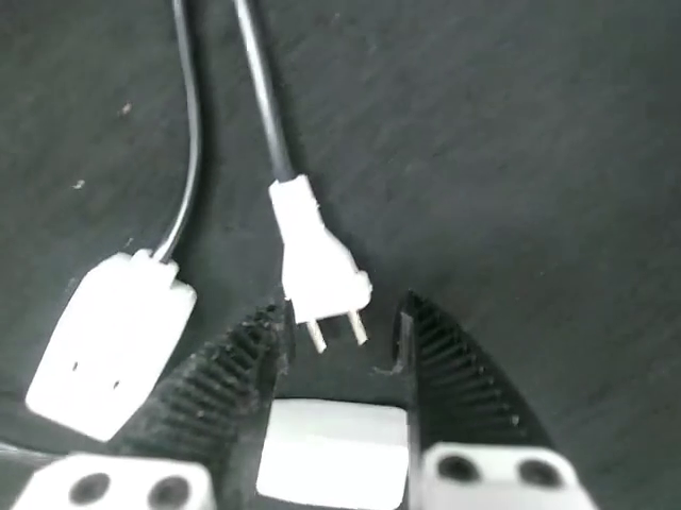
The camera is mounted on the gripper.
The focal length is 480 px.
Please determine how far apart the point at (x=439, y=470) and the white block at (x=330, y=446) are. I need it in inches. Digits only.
3.2

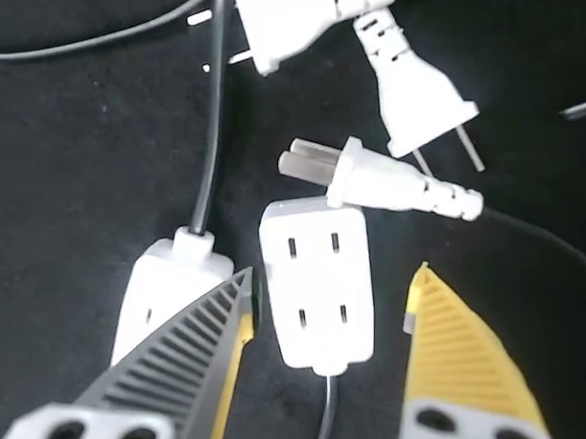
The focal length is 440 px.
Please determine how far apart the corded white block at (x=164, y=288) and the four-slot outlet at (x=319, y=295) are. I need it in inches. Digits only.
1.8

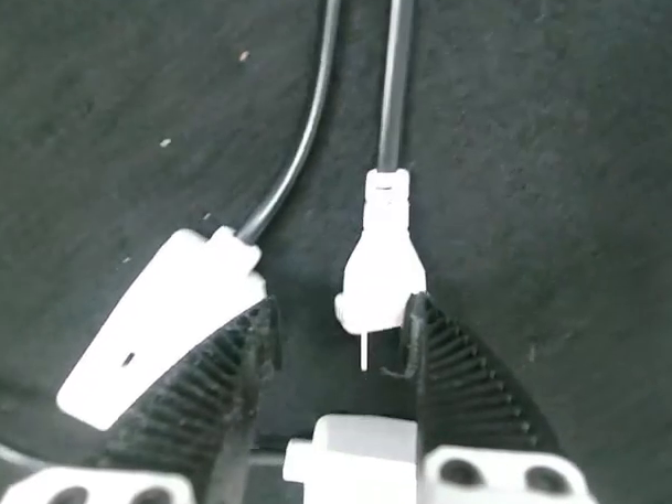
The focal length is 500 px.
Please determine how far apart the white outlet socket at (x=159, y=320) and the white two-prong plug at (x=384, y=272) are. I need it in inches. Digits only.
2.2

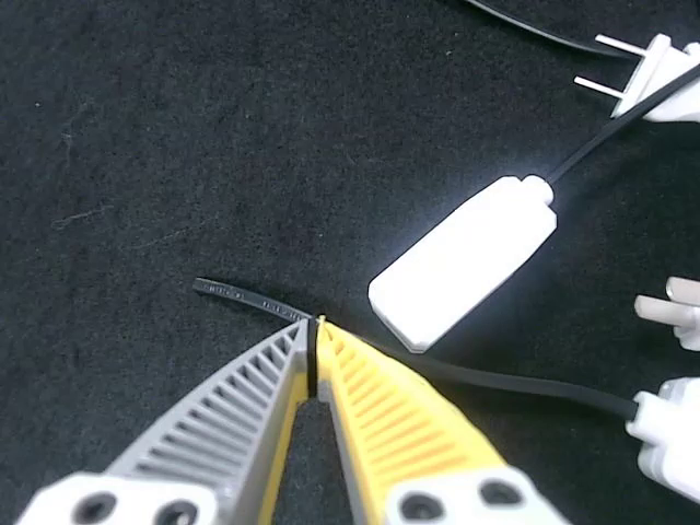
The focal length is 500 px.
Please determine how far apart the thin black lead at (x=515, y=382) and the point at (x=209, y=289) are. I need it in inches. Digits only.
3.7

